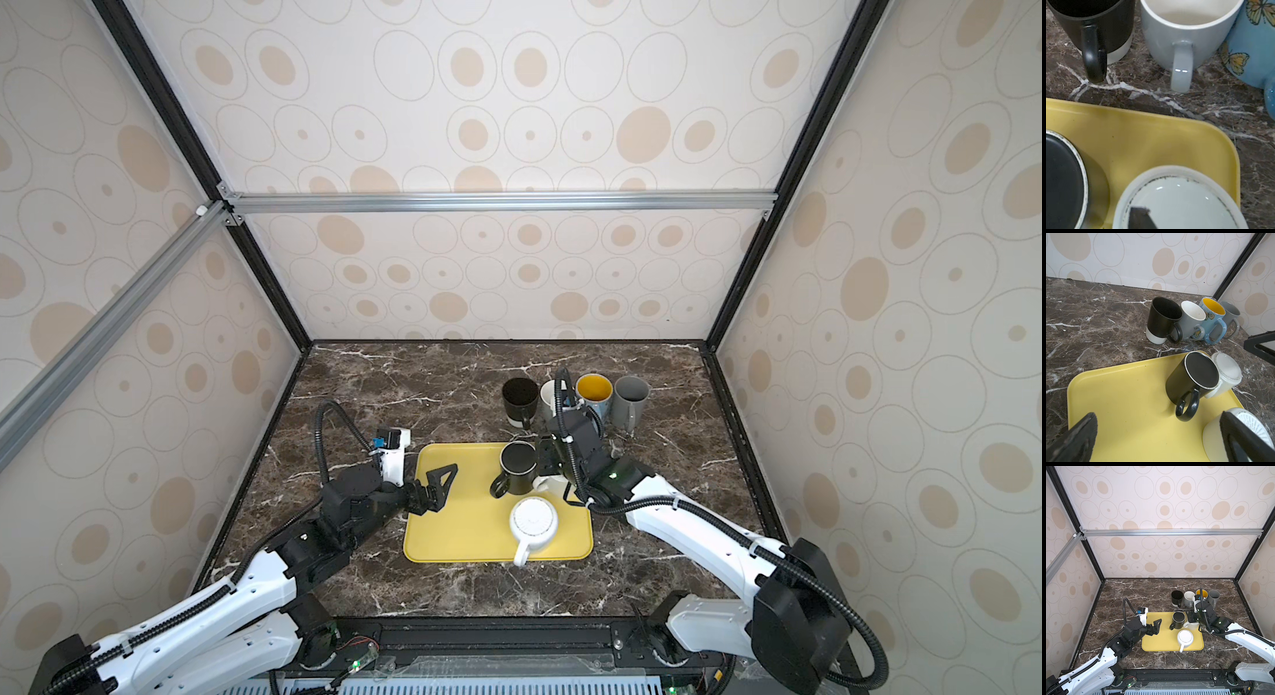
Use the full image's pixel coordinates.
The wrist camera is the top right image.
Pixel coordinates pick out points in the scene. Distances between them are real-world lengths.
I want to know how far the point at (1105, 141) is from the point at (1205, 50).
about 12.7cm
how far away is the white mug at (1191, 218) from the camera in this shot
about 18.0cm
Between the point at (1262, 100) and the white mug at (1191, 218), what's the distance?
about 15.7cm
